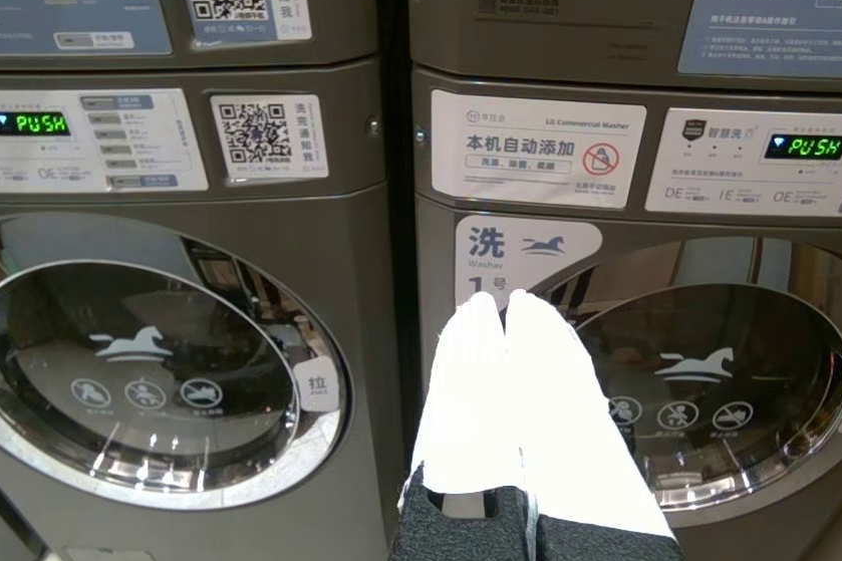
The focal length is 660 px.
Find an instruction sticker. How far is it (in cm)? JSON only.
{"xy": [524, 151], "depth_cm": 62.0}
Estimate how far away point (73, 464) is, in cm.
97.3
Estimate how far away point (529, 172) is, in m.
0.635
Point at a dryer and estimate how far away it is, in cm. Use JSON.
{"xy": [118, 286], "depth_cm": 76.9}
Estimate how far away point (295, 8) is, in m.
0.555
